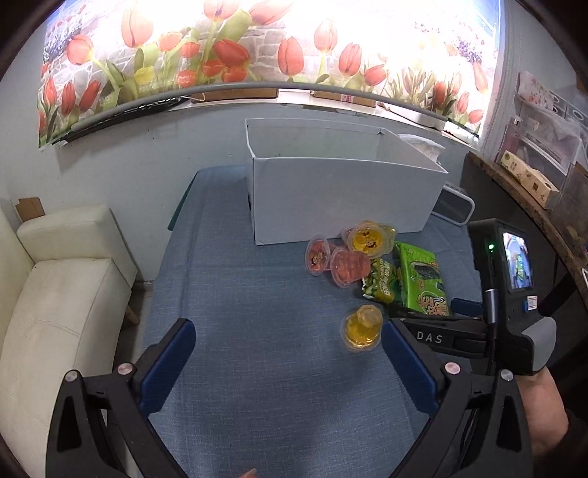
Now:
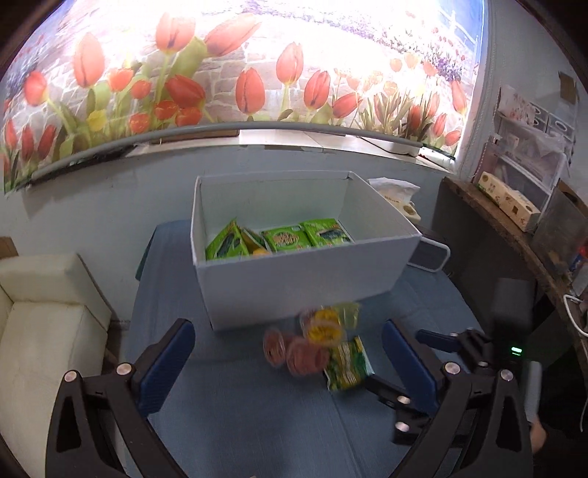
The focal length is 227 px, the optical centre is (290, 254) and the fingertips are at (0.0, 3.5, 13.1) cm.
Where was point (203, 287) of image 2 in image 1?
[257, 186]
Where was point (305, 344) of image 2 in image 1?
[348, 252]
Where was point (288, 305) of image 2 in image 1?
[331, 220]
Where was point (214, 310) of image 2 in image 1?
[262, 215]
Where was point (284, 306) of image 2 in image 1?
[327, 222]
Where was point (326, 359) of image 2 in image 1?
[367, 268]
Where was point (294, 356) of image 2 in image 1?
[337, 263]
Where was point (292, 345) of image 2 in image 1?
[335, 253]
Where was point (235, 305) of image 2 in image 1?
[283, 211]
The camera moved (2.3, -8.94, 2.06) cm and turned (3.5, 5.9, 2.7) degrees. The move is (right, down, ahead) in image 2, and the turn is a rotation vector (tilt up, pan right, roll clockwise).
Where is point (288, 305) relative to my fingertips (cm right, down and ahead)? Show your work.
Same point in image 1: (331, 220)
Lens distortion: small
Corrected for the turn = (331, 220) rotated by (-3.5, -5.9, -2.7) degrees = (306, 233)
Disparity in y = 233 - 305 = -72 px
Pixels from centre = 233 - 254 = -21 px
Depth = (focal length × move down - pixels from centre × move ahead) / disparity = (227 × (-8.94) - (-21) × 2.06) / (-72) = (-2029.38 - (-43.26)) / (-72) = -1986.12 / (-72) = 27.6 cm
Right of the camera = (x - centre x) × depth / focal length = (288 - 290) × 27.6 / 227 = -0.2 cm
Down from the camera = (y - centre y) × depth / focal length = (305 - 254) × 27.6 / 227 = 6.2 cm
From the fingertips = (right, down, depth) - fingertips = (-0.2, 6.2, 27.6) - (0.0, 3.5, 13.1) = (-0.2, 2.7, 14.5) cm
Would the fingertips close on that exact spot? no
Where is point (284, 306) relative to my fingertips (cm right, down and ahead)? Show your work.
Same point in image 1: (327, 222)
Lens distortion: small
Corrected for the turn = (327, 222) rotated by (-3.5, -5.9, -2.7) degrees = (302, 235)
Disparity in y = 235 - 306 = -71 px
Pixels from centre = 235 - 254 = -19 px
Depth = (focal length × move down - pixels from centre × move ahead) / disparity = (227 × (-8.94) - (-19) × 2.06) / (-71) = (-2029.38 - (-39.14)) / (-71) = -1990.24 / (-71) = 28.0 cm
Right of the camera ≈ -0.8 cm
Down from the camera ≈ 6.6 cm
From the fingertips = (right, down, depth) - fingertips = (-0.8, 6.6, 28.0) - (0.0, 3.5, 13.1) = (-0.8, 3.1, 14.9) cm
Would the fingertips close on that exact spot? no
